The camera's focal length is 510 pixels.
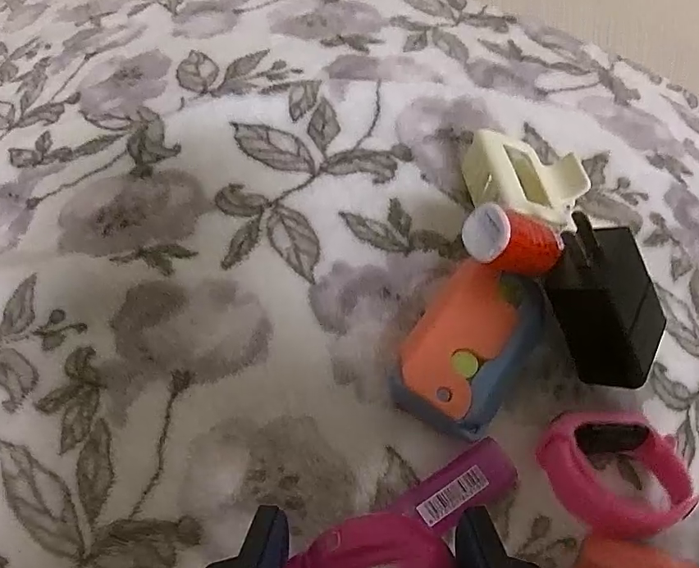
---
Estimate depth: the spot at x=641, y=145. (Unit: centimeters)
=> 26.9
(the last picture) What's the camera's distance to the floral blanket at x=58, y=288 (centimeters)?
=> 19.8
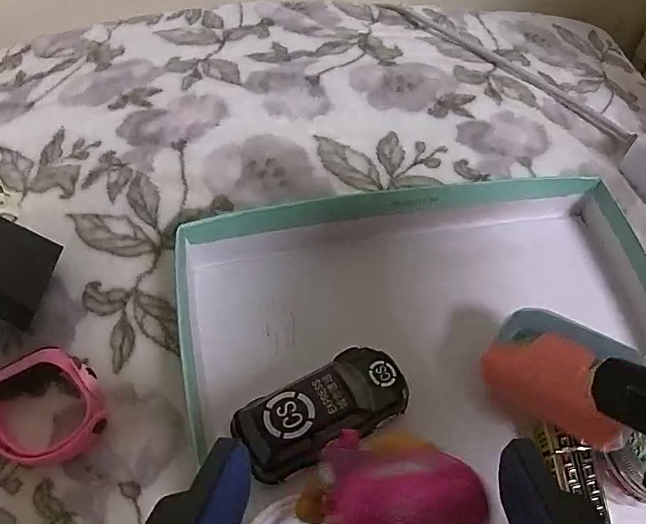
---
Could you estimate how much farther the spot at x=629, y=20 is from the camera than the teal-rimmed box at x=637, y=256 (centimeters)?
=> 21.3
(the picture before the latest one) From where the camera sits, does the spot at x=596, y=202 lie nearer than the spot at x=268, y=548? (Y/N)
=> N
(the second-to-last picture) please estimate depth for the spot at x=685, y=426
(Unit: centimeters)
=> 17.9
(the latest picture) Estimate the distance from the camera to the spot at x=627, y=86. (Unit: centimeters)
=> 37.0
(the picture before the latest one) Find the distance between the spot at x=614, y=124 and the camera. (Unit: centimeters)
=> 27.6
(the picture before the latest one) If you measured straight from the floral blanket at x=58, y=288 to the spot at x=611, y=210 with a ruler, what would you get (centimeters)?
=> 26.6
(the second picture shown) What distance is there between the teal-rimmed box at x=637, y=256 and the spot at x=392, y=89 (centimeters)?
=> 18.8
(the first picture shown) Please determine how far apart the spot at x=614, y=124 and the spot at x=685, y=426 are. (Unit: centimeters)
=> 19.0
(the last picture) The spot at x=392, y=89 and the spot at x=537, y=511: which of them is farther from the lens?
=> spot at x=392, y=89
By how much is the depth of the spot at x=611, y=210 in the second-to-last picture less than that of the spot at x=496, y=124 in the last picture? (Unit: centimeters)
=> 8.1
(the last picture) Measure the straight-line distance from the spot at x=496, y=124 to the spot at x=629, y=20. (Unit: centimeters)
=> 31.5
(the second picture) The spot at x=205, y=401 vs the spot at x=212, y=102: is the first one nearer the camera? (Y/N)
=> Y
